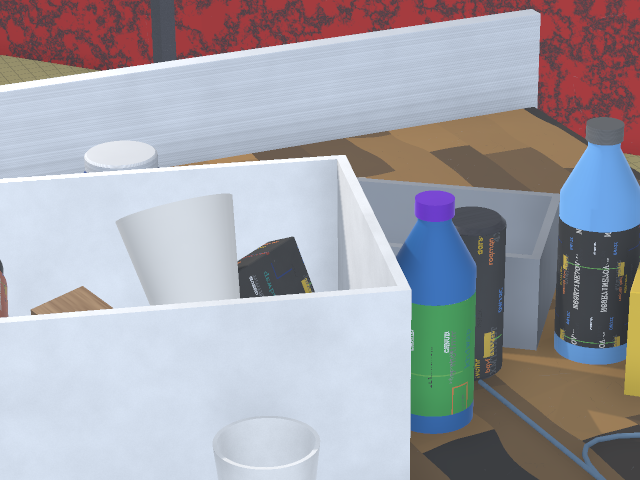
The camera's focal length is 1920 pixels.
I'd like to know the distance between point (638, 459) and point (527, 329).
A) 0.19 meters
B) 0.13 meters
C) 0.29 meters
D) 0.42 meters
A)
Along the viewing direction, how far away is the bottle at (440, 317)?
A) 1.43 meters
B) 2.81 meters
A)
Find the depth of point (89, 403).
A) 2.61 meters
B) 1.31 meters
B)
Work out how far the cup at (184, 250) is from the camera's viewpoint.
A) 0.92 meters
B) 1.38 meters
B)
